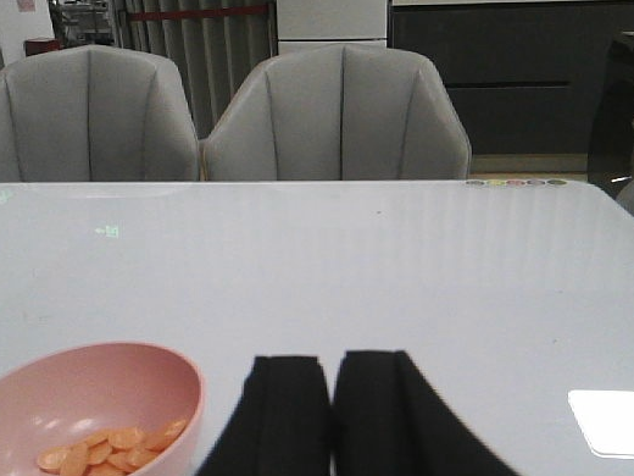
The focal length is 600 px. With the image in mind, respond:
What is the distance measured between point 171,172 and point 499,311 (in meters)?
0.74

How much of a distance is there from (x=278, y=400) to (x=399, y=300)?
18.27 inches

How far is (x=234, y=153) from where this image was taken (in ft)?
3.59

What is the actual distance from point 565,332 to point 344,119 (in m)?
0.74

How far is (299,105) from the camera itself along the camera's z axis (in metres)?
1.14

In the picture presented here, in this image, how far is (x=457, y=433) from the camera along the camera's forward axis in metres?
0.09

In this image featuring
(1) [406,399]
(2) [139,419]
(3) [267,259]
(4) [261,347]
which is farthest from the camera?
(3) [267,259]

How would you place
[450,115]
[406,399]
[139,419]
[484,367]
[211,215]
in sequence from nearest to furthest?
[406,399], [139,419], [484,367], [211,215], [450,115]

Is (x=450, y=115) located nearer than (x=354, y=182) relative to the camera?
No

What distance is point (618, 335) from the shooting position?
1.614 ft

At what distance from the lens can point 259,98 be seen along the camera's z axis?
1.13 metres

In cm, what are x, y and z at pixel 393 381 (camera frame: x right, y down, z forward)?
(1.3, 2.4, 10.0)

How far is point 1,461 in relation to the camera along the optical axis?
338 millimetres

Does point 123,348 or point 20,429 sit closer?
point 20,429

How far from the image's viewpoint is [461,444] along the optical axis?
8.3 centimetres

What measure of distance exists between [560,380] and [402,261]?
0.727 ft

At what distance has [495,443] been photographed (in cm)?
38.1

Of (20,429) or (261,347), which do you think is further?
(261,347)

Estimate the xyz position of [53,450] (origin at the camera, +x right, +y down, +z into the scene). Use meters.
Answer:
(-0.157, 0.126, 0.360)

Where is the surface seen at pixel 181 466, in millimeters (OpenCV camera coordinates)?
(-70, 118, 313)

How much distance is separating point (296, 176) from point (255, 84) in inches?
7.40

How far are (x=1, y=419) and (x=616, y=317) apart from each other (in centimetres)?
46.8

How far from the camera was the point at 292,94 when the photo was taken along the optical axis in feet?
3.75
